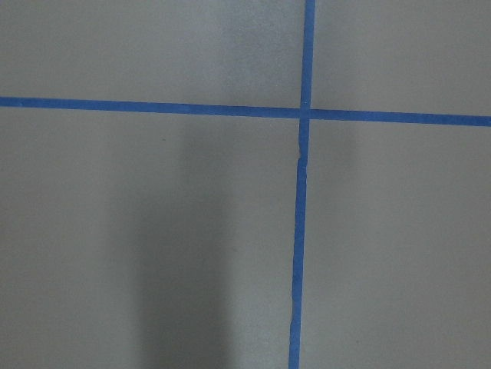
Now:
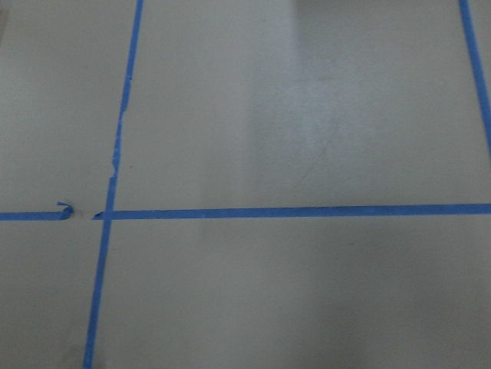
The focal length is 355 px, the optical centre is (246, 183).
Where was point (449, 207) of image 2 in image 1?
[259, 109]
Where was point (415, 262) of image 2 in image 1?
[221, 159]
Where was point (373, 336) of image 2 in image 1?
[176, 222]
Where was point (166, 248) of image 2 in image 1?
out of view
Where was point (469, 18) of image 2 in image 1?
out of view
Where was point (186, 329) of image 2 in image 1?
[4, 214]
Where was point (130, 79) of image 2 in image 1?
out of view
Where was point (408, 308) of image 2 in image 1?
[209, 199]
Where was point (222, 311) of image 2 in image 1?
[39, 199]
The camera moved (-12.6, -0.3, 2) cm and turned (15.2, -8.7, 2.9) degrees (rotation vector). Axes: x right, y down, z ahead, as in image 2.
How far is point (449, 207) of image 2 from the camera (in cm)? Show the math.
Same point in image 1: (259, 109)
Lens distortion: small
Without the rotation = (259, 109) rotated by (-15.2, 8.7, -2.9) degrees = (312, 202)
Parallax in x = 312 - 449 = -137 px
Pixels from centre = 312 - 246 = 66 px
Depth = (focal length * move right - pixels from centre * move ahead) / parallax = (355 * (-12.6) - 66 * 2) / (-137) = (-4473 - 132) / (-137) = -4605 / (-137) = 33.6 cm
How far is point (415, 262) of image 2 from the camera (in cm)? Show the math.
Same point in image 1: (221, 159)
Lens distortion: small
Without the rotation = (221, 159) rotated by (-15.2, 8.7, -2.9) degrees = (277, 254)
Parallax in x = 277 - 415 = -138 px
Pixels from centre = 277 - 246 = 31 px
Depth = (focal length * move right - pixels from centre * move ahead) / parallax = (355 * (-12.6) - 31 * 2) / (-138) = (-4473 - 62) / (-138) = -4535 / (-138) = 32.9 cm
